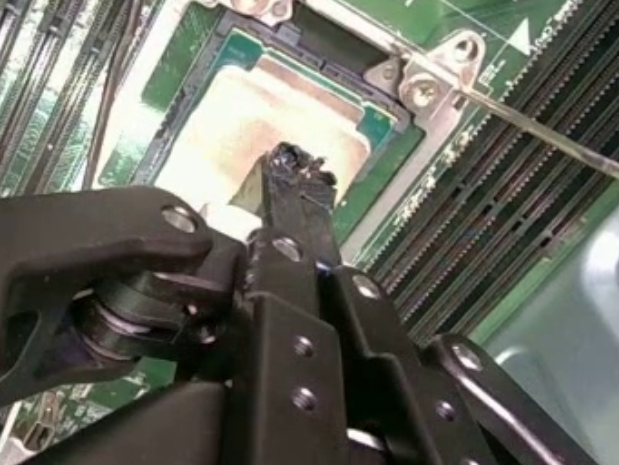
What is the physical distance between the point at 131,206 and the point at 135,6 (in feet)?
0.23

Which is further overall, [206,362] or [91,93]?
[91,93]

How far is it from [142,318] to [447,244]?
112 millimetres

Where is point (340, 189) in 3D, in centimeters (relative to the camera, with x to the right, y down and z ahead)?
(0.7, -1.1, 18.0)

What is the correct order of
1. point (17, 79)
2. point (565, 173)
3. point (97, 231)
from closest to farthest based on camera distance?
point (97, 231) → point (17, 79) → point (565, 173)

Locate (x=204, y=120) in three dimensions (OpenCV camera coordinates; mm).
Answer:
(-25, -26, 167)

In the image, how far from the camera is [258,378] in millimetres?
82

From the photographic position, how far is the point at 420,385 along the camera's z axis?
0.331 ft

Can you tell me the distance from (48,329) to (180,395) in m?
0.03

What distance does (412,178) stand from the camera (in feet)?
0.62

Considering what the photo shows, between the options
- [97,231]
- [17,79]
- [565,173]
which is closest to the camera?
[97,231]

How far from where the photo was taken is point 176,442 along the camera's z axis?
0.07m

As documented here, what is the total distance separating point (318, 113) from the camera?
6.65 inches

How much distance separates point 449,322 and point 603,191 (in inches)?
2.15

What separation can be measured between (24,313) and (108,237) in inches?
0.59

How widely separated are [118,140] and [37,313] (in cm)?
8.9

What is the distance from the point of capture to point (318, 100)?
16.9 centimetres

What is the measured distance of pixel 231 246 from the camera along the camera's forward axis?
0.421 ft

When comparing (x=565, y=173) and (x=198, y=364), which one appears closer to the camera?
(x=198, y=364)

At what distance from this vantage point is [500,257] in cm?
20.3

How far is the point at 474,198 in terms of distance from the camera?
0.19m

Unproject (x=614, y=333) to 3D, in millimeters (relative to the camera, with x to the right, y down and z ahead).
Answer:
(75, 25, 187)
